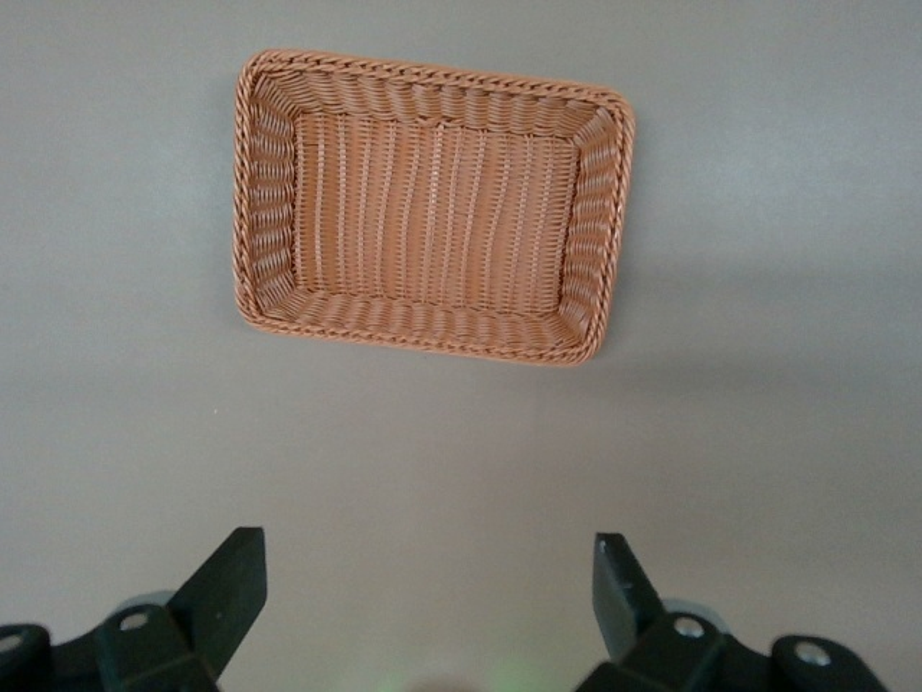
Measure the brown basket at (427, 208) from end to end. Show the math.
True size ≈ 34.3 cm
Edges: (235, 185), (620, 230)
Size in pixels = √((620 - 235)² + (230 - 185)²) = 388 px
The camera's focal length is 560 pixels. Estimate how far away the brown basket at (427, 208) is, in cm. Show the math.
Depth = focal length · true size / size in pixels = 560 · 34.3 / 388 = 49.5 cm
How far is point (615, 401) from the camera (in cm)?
59.3
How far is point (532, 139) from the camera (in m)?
0.532
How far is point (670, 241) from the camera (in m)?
0.556
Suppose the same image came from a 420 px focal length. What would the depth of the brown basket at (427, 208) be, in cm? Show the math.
Depth = focal length · true size / size in pixels = 420 · 34.3 / 388 = 37.1 cm
